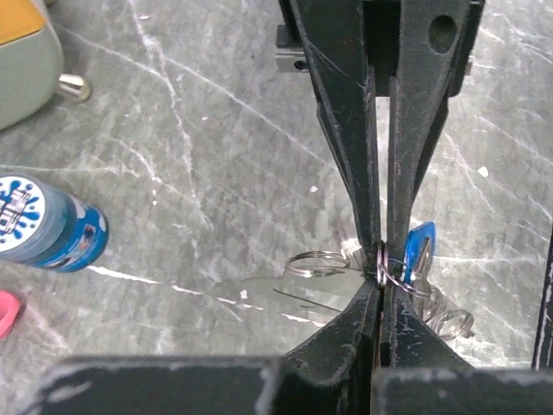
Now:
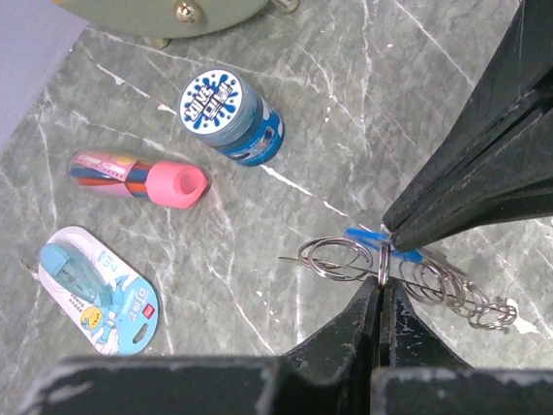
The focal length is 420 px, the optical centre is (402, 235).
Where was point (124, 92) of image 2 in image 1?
out of view
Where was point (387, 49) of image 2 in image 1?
[203, 122]
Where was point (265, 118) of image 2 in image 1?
[81, 217]
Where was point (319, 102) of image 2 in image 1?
[141, 187]
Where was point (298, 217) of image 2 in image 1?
[148, 310]
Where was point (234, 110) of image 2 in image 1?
[39, 216]
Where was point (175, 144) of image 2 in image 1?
out of view
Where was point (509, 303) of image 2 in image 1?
hidden
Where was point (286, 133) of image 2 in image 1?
[110, 226]
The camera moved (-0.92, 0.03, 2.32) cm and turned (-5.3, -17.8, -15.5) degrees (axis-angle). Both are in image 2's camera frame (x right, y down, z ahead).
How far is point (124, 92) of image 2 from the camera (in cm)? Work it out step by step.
Same point in image 1: out of view, so can't triangulate
Estimated depth: about 45.7 cm
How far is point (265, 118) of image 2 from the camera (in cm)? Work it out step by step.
Same point in image 1: (81, 217)
Lens distortion: small
Without the rotation = (81, 217) rotated by (5.3, 17.8, 15.5) degrees = (266, 126)
Shift in y = 126 - 118 = 8 px, too small to triangulate
Estimated depth: about 36.9 cm
